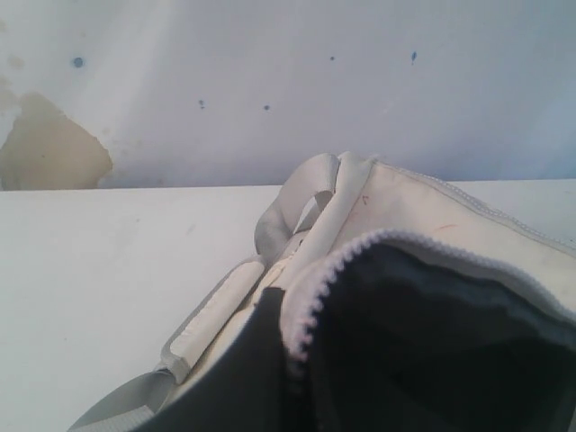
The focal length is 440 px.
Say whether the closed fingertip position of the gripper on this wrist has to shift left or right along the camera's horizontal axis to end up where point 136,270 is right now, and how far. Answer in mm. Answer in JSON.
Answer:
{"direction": "left", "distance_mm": 138}

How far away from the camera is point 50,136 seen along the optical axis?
1.393 ft

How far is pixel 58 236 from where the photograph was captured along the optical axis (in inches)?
16.51

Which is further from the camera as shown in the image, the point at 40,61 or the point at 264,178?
the point at 264,178

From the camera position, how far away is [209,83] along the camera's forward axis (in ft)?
1.400

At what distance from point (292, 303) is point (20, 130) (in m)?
0.403

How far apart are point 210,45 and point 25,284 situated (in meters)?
0.261

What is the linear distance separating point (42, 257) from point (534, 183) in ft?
1.896

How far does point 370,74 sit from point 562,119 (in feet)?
0.963

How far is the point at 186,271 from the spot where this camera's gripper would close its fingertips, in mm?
308

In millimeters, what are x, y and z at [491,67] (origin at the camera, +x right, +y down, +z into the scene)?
(226, -141, 493)

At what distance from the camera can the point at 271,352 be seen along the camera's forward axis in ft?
0.271

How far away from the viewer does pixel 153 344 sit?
35.6 cm

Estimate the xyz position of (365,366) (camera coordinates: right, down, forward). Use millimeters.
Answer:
(14, 30, 79)

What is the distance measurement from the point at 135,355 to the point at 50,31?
0.264 meters

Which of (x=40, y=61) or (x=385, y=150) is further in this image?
(x=385, y=150)

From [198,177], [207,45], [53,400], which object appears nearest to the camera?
[53,400]

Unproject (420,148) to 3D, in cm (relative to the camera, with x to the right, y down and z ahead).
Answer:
(16.8, -5.9, 55.6)

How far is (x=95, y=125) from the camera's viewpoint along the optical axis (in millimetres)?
429

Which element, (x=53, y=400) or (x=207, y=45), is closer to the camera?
(x=53, y=400)

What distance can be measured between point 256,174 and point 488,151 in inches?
12.15

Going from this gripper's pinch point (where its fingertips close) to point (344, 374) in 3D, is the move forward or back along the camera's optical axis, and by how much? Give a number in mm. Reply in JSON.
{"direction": "back", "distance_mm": 44}

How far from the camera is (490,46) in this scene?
474mm

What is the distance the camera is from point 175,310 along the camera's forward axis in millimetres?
380

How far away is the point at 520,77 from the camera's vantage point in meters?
0.513

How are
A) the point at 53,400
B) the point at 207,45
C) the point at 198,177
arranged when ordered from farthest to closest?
the point at 198,177, the point at 207,45, the point at 53,400

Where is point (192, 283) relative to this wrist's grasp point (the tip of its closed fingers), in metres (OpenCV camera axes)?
(-0.087, 0.047, 0.282)
